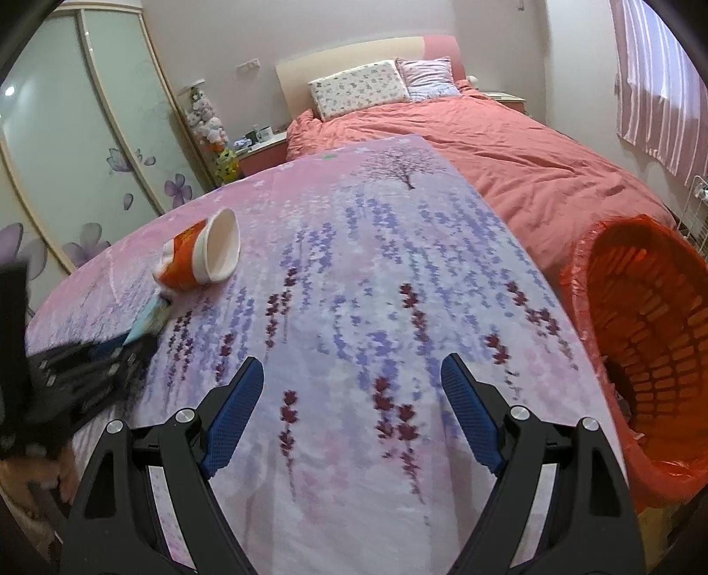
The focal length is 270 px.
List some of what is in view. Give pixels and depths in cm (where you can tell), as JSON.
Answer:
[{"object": "tube", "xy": [148, 321], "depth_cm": 18.8}, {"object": "nightstand", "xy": [261, 155], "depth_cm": 171.7}, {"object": "salmon quilt", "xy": [509, 146], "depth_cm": 87.7}, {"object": "cup", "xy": [199, 257], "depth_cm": 19.0}, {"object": "orange bin", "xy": [646, 345]}]

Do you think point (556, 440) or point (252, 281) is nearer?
point (556, 440)

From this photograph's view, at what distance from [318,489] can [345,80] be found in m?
2.121

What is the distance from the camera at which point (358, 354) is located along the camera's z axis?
0.475ft

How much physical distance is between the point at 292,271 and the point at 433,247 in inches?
4.19

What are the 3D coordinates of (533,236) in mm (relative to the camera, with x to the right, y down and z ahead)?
(413, -119, 524)

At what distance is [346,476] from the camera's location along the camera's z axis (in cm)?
10.2

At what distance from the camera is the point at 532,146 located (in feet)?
2.784

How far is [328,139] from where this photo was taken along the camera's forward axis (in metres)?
1.274

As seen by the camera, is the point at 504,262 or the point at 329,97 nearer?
the point at 504,262

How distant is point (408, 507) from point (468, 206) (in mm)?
220

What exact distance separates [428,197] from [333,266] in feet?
0.371

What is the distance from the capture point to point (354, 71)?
150.4cm

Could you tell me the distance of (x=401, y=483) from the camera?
0.311 ft

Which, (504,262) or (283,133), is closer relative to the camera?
(504,262)

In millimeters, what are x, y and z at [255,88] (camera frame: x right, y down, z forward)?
(-770, -1559, 1599)

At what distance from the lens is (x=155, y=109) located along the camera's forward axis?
4.061ft

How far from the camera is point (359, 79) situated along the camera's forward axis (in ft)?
5.006
